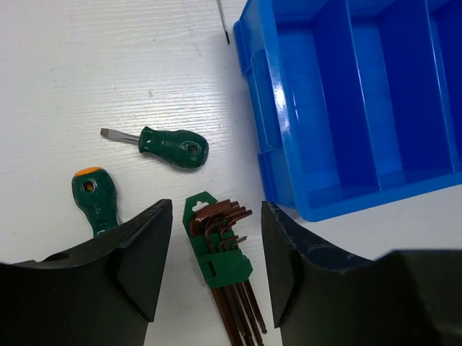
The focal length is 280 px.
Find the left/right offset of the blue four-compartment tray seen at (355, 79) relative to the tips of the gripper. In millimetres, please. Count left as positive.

-121

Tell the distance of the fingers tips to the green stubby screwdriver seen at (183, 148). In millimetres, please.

107

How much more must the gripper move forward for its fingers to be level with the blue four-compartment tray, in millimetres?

145

